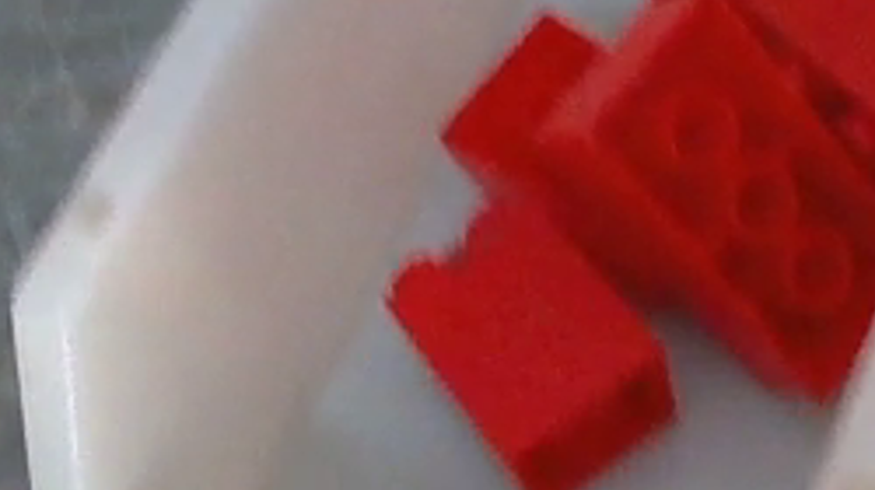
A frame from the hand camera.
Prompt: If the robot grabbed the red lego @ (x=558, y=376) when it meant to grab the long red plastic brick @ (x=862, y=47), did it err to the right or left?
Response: left

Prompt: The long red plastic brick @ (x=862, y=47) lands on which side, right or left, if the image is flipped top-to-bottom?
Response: right

